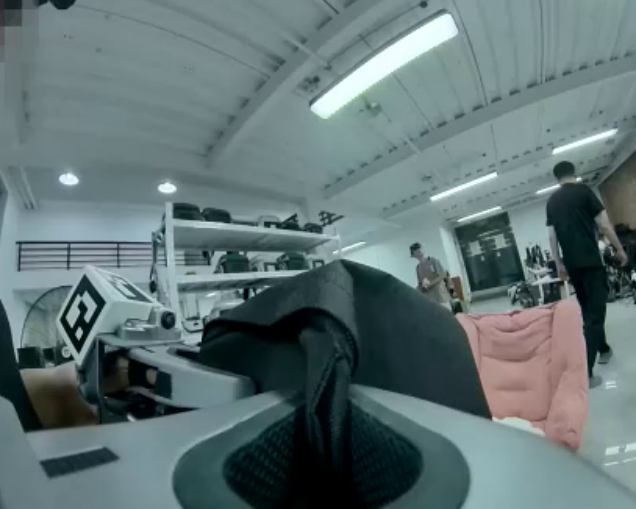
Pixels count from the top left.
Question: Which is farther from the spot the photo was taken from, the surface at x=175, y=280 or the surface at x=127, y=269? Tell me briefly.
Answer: The surface at x=127, y=269.

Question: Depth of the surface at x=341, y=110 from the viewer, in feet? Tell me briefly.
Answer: Close to 7.6ft.

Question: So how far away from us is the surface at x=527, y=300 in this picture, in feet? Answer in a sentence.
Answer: It's about 11.9ft away.

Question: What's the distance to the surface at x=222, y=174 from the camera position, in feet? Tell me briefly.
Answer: 9.6ft or so.

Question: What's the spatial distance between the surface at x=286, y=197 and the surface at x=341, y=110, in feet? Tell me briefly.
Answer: Just about 5.2ft.

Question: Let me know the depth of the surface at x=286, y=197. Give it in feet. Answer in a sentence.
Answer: I'd say 11.7ft.

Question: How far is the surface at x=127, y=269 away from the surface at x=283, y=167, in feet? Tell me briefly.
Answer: ~8.5ft

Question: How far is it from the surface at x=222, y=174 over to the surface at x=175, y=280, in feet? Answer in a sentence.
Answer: It's about 6.0ft.

